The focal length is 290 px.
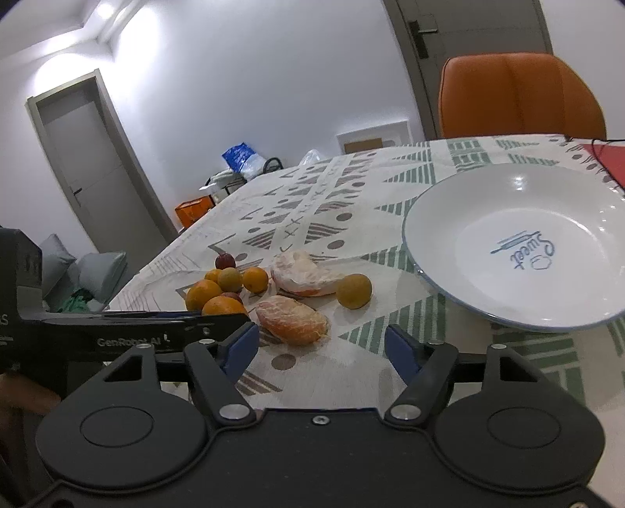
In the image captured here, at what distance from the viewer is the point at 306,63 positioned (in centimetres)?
149.9

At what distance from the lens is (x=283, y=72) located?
157.7cm

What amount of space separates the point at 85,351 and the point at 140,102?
290.2 centimetres

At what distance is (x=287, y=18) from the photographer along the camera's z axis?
1325 mm

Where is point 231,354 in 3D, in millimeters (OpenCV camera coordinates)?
(-32, 34, 96)

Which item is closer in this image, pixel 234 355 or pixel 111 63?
pixel 234 355

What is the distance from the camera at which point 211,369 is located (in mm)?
73

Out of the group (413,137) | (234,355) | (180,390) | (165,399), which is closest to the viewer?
(165,399)

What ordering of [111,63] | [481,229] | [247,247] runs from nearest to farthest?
[481,229]
[247,247]
[111,63]

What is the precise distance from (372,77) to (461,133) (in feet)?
3.75

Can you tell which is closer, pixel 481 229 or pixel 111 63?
pixel 481 229

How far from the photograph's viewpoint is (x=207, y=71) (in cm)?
170.8

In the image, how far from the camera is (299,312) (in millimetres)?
214

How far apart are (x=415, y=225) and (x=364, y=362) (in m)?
0.11

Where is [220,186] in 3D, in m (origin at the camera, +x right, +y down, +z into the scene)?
(-0.759, -0.541, 2.063)

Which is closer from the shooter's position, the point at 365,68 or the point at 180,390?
the point at 180,390

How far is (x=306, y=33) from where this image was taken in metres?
1.36

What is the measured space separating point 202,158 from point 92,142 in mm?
1180

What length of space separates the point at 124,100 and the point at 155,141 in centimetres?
58.6

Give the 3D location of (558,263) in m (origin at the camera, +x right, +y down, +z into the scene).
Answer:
(0.179, 0.004, 0.167)

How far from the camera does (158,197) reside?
8.284 ft

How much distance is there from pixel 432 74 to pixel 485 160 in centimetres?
135.5

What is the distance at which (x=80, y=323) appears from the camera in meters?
0.11
